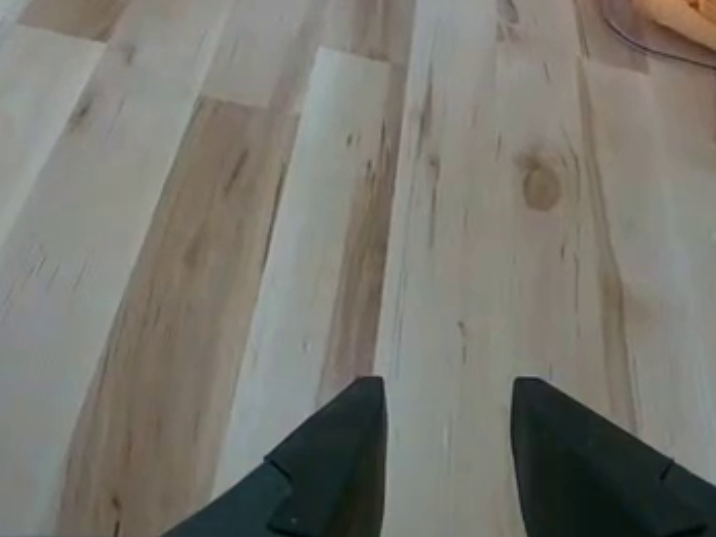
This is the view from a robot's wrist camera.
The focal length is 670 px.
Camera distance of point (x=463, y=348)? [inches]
9.5 in
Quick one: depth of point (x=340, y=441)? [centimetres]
8.0 cm
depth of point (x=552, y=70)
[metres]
0.345 m
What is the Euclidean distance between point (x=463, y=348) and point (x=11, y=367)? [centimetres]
15.0 cm
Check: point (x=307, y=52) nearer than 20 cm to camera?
nope
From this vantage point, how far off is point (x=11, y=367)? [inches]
8.3 in
